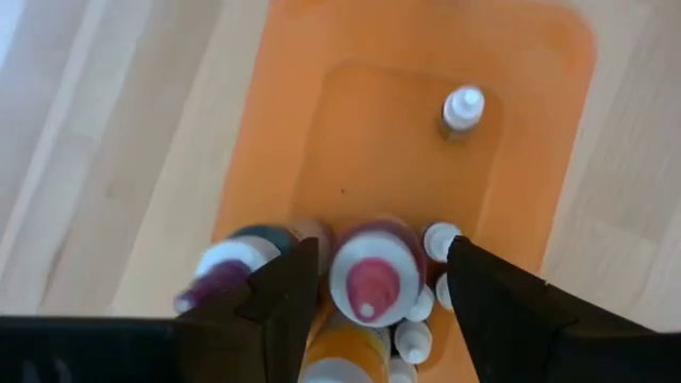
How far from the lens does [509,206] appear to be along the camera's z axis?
193 mm

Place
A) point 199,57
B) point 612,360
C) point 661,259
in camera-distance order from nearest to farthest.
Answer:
point 612,360 < point 661,259 < point 199,57

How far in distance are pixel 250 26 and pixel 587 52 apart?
200mm

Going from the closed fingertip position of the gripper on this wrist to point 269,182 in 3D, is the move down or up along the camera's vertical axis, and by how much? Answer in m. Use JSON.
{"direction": "up", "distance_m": 0.027}

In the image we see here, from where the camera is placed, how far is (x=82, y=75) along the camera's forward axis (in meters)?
0.235

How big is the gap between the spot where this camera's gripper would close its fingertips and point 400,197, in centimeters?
9.6

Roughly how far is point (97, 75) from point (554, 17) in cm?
29.2

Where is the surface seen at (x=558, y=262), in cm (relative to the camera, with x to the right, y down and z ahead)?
(11.9, 3.7, 18.9)

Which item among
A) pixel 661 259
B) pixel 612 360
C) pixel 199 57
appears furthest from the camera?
pixel 199 57

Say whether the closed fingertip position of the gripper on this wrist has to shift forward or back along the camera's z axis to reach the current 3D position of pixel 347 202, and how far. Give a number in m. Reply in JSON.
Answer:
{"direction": "forward", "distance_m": 0.095}

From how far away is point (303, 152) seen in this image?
0.210m

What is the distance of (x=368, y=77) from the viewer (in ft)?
0.677

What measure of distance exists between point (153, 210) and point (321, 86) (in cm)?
13.5

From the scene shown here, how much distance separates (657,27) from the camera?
0.612 ft

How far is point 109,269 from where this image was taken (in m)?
0.226

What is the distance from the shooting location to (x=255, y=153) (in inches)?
8.44

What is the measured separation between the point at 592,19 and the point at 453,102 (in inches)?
4.05

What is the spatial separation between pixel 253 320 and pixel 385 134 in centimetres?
15.9

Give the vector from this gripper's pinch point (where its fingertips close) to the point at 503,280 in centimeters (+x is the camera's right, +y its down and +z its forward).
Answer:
(2.5, 0.0, -3.5)

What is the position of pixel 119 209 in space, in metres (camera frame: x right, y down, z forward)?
(-0.148, 0.009, 0.227)

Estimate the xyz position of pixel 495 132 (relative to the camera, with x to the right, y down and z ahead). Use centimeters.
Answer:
(8.6, -3.6, 19.5)

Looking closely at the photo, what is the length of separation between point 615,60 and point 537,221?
99 millimetres

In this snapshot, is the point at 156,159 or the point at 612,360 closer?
the point at 612,360

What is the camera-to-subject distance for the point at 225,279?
0.095 m

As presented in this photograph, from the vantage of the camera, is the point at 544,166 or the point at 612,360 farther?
the point at 544,166

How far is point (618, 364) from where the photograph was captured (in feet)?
0.151
